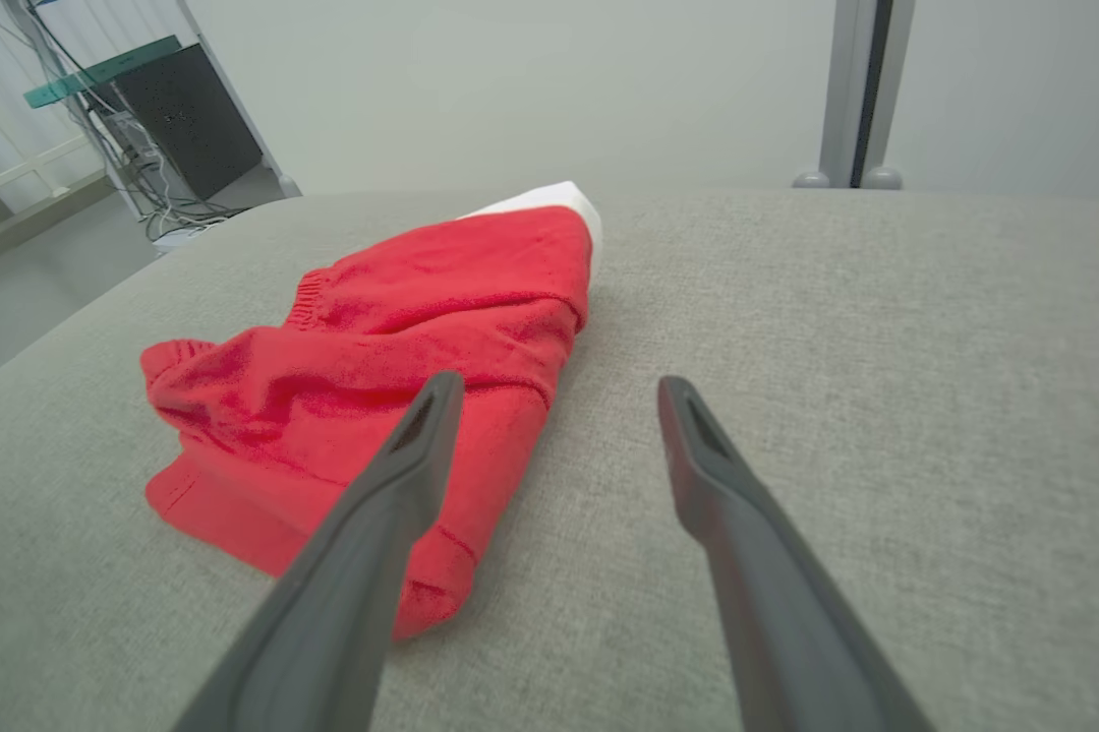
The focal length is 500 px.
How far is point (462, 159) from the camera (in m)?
0.759
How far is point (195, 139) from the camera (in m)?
1.547
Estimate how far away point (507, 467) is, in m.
0.154
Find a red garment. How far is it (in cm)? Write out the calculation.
Pixel: (458, 298)
Opposite edges: (261, 568), (418, 228)
Apparent span = √((418 - 261)² + (568 - 228)²) = 374 px
Actual span ≈ 14.1 cm
Depth = focal length × actual span / apparent span = 500 × 14.1 / 374 = 18.9 cm
